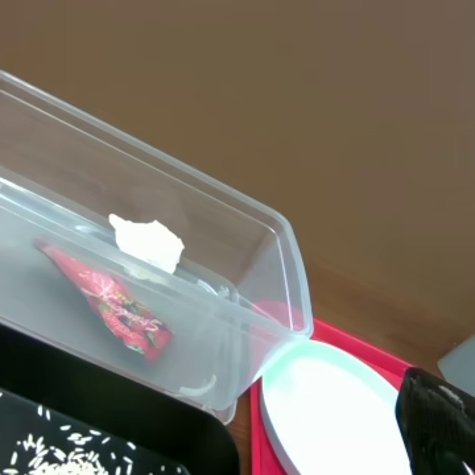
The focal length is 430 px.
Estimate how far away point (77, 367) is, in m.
0.251
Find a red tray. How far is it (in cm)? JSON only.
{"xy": [391, 367], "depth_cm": 47.8}
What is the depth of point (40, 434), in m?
0.243
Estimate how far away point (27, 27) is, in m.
0.537
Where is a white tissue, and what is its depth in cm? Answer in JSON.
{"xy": [147, 242], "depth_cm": 37.7}
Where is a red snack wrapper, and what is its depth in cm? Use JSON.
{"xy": [135, 327], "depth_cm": 28.1}
